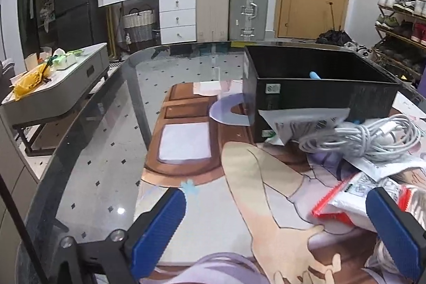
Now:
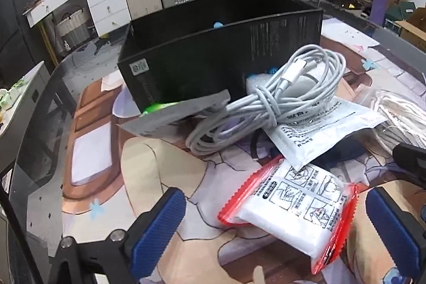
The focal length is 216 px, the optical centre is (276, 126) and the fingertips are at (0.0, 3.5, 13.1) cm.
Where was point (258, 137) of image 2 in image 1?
[341, 166]
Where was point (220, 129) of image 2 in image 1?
[326, 140]
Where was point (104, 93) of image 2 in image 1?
[197, 96]
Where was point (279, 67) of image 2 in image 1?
[363, 121]
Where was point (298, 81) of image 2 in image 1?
[386, 135]
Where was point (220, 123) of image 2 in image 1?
[329, 137]
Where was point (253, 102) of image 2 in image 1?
[356, 134]
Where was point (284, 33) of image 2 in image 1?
[373, 96]
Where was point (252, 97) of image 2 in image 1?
[356, 131]
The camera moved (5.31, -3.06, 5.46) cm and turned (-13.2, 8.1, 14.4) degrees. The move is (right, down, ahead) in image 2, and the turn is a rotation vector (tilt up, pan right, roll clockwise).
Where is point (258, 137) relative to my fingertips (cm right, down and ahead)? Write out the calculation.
In image 1: (341, 166)
Lens distortion: too large to triangulate
Depth by eye ≈ 16.8 cm
Right of the camera = (x - centre x) · depth / focal length = (258 - 276) · 16.8 / 216 = -1.4 cm
Down from the camera = (y - centre y) · depth / focal length = (137 - 126) · 16.8 / 216 = 0.9 cm
Offset = (right, down, depth) - fingertips = (-1.4, 0.9, 16.8) - (0.0, 3.5, 13.1) = (-1.4, -2.6, 3.7) cm
If I closed now, would that point be between the fingertips? no
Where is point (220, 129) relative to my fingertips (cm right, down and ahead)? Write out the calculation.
In image 1: (326, 140)
Lens distortion: small
Without the rotation = (326, 140) rotated by (13.2, -8.1, -14.4) degrees = (291, 81)
Shift in x = 291 - 220 = 71 px
Pixels from centre = 291 - 276 = 15 px
Depth = (focal length · move right - pixels from centre · move ahead) / shift = (216 · 5.31 - 15 · 5.46) / 71 = (1146.96 - 81.9) / 71 = 1065.06 / 71 = 15.0 cm
Right of the camera ≈ -4.1 cm
Down from the camera ≈ 0.2 cm
Offset = (right, down, depth) - fingertips = (-4.1, 0.2, 15.0) - (0.0, 3.5, 13.1) = (-4.1, -3.3, 1.9) cm
If I closed now, would that point be between the fingertips? no
